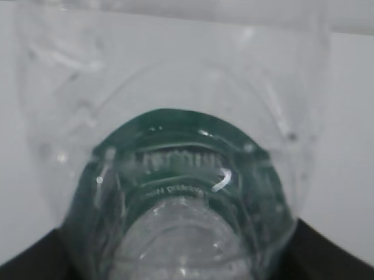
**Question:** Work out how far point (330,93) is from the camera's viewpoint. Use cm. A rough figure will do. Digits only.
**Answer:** 26

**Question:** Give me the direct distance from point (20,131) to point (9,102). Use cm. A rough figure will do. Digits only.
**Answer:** 4

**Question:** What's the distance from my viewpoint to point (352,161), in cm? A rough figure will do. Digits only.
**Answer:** 21

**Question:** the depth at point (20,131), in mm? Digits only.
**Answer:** 228

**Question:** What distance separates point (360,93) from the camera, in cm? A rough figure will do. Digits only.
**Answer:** 26

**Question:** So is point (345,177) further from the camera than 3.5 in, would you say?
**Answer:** yes

